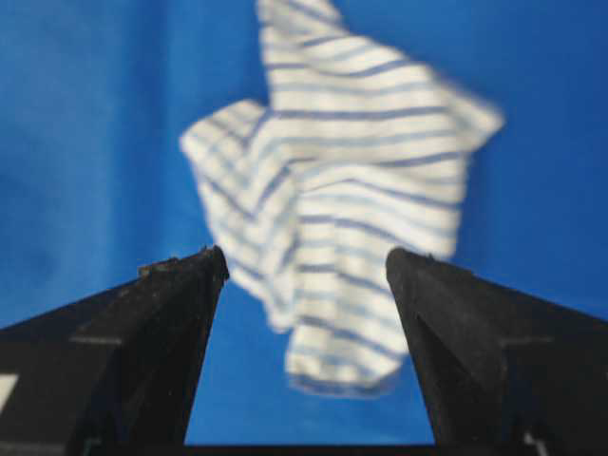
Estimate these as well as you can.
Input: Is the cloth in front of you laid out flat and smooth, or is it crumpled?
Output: Crumpled and partly folded over
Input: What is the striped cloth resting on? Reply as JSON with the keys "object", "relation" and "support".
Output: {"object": "striped cloth", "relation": "on", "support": "blue surface"}
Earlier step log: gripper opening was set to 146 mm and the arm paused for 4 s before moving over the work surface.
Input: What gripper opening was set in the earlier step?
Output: The gripper opening was set to 146 mm.
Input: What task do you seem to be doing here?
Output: Handling a cloth, perhaps to fold or flatten it
Input: Report the depth value at the towel at <351, 181>.
Output: Roughly 32.7 cm from the viewpoint.
